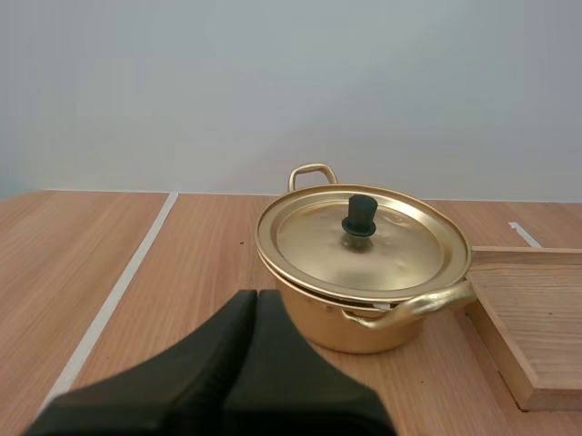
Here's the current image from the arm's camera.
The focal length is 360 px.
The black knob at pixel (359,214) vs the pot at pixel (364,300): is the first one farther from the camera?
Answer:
yep
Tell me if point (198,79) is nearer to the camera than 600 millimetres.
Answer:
yep
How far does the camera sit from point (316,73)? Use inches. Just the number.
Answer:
16.2
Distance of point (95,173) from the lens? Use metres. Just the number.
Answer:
0.470
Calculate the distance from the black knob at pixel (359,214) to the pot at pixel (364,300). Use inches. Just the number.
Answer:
3.0
